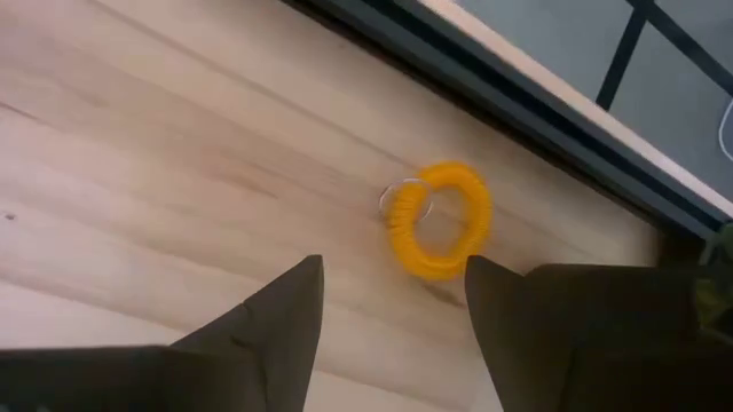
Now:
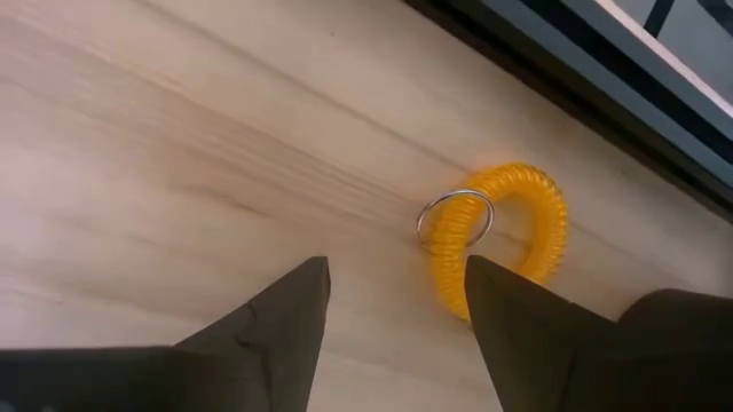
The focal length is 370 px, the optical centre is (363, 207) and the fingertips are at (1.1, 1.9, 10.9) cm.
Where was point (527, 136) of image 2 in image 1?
[457, 142]
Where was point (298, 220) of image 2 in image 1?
[297, 201]
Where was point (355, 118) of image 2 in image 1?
[330, 127]
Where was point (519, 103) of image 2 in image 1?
[451, 119]
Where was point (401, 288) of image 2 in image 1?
[368, 251]
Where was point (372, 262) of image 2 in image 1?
[348, 232]
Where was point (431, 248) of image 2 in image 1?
[388, 221]
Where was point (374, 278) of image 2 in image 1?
[349, 243]
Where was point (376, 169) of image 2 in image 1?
[350, 166]
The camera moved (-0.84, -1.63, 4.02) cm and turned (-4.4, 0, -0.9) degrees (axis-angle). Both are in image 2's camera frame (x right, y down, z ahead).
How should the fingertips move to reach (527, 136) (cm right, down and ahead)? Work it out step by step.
Same point in image 1: (457, 142)
Lens distortion: small
Corrected for the turn = (457, 142) rotated by (4.4, 0, 0.9) degrees = (460, 114)
Parallax in x = 460 - 527 = -67 px
Pixels from centre = 460 - 363 = 97 px
Depth = (focal length × move right - pixels from centre × move ahead) / parallax = (370 × (-0.84) - 97 × 4.02) / (-67) = (-310.8 - 389.94) / (-67) = -700.74 / (-67) = 10.5 cm
Right of the camera = (x - centre x) × depth / focal length = (527 - 363) × 10.5 / 370 = 4.7 cm
Down from the camera = (y - centre y) × depth / focal length = (136 - 207) × 10.5 / 370 = -2.0 cm
Offset = (right, down, depth) - fingertips = (4.7, -2.0, 10.5) - (1.1, 1.9, 10.9) = (3.6, -3.9, -0.4) cm
Between the fingers? no
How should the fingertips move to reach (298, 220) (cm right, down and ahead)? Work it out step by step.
Same point in image 1: (297, 201)
Lens distortion: small
Corrected for the turn = (297, 201) rotated by (4.4, 0, 0.9) degrees = (297, 171)
Parallax in y = 171 - 220 = -49 px
Pixels from centre = 171 - 207 = -36 px
Depth = (focal length × move down - pixels from centre × move ahead) / parallax = (370 × (-1.63) - (-36) × 4.02) / (-49) = (-603.1 - (-144.72)) / (-49) = -458.38 / (-49) = 9.4 cm
Right of the camera = (x - centre x) × depth / focal length = (298 - 363) × 9.4 / 370 = -1.7 cm
Down from the camera = (y - centre y) × depth / focal length = (220 - 207) × 9.4 / 370 = 0.3 cm
Offset = (right, down, depth) - fingertips = (-1.7, 0.3, 9.4) - (1.1, 1.9, 10.9) = (-2.8, -1.6, -1.5) cm
Between the fingers? no
